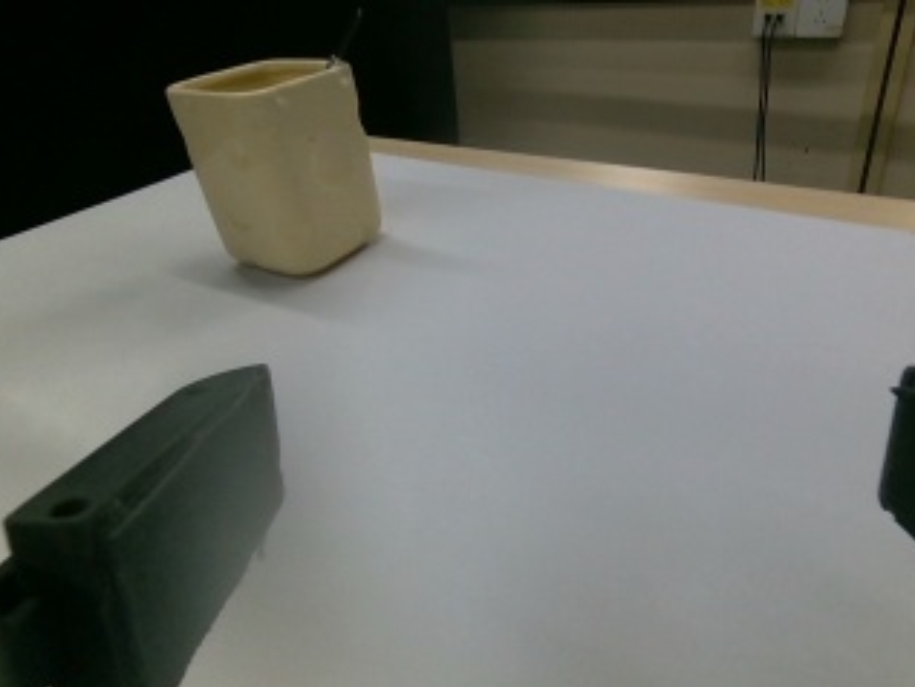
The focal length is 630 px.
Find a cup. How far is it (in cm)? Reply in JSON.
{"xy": [284, 165], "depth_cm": 33.5}
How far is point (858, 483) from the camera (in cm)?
21.0
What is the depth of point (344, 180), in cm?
36.7
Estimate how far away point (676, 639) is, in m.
0.172
